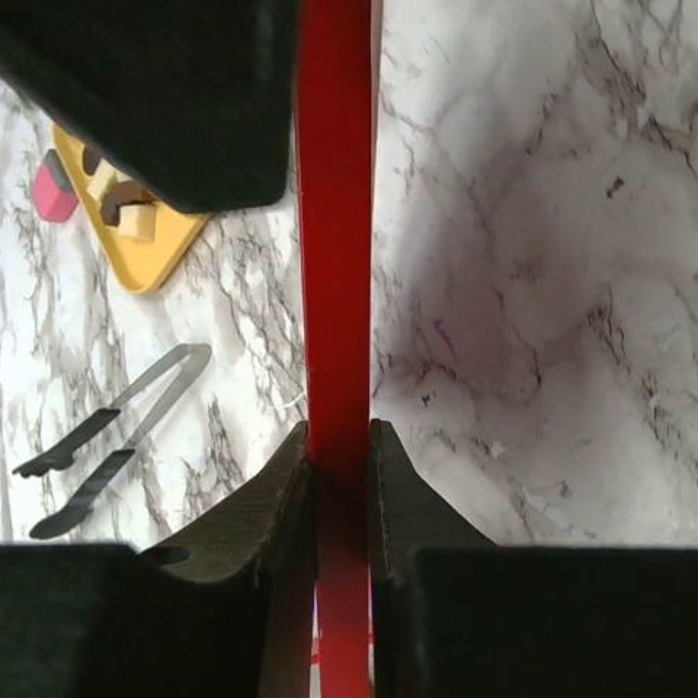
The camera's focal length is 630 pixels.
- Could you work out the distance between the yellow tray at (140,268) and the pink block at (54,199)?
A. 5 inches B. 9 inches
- A
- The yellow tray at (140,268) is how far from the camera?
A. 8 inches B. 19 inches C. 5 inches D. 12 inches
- B
